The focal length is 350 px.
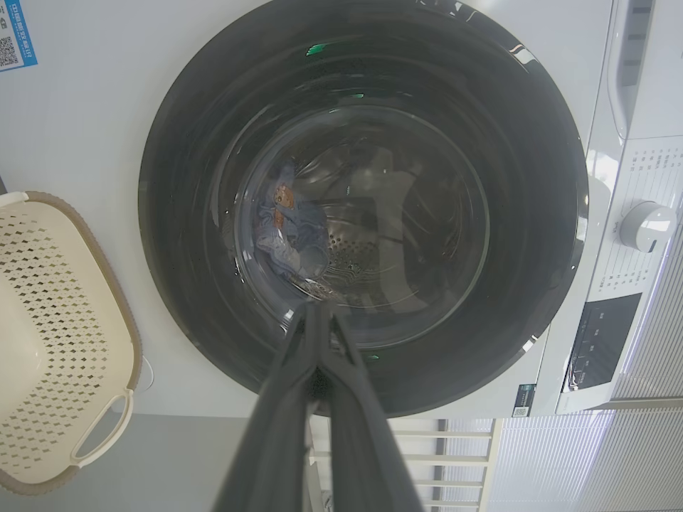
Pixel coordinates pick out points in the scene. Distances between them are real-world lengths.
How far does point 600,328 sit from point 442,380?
225mm

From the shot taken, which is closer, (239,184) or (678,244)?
(239,184)

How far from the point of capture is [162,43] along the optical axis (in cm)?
35.1

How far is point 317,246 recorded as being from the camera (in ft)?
1.727

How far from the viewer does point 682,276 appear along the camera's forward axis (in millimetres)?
616

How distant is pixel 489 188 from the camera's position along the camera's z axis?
15.13 inches

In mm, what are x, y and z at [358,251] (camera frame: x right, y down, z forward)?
(24, -6, 490)

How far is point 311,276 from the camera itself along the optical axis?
54.2 centimetres

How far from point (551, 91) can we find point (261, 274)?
385 mm

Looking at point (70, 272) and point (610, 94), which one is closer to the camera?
point (610, 94)

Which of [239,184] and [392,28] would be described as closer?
[392,28]

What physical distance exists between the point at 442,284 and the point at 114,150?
41.9 centimetres

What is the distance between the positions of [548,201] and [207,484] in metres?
1.068

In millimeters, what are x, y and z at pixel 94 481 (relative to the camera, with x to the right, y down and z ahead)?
(-422, 387, 547)

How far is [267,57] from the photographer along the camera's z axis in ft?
1.078

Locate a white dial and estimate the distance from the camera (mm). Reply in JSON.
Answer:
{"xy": [647, 226], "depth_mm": 397}

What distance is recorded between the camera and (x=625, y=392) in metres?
0.739

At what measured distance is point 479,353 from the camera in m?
0.430
